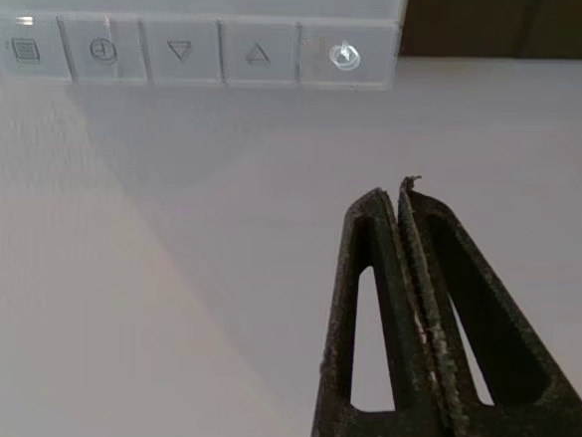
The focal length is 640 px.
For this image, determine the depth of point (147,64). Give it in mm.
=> about 138 millimeters
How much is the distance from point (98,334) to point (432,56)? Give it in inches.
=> about 6.2 inches
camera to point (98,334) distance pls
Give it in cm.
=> about 23.4 centimeters
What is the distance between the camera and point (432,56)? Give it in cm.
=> about 14.7 centimeters
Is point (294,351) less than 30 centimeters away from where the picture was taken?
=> yep
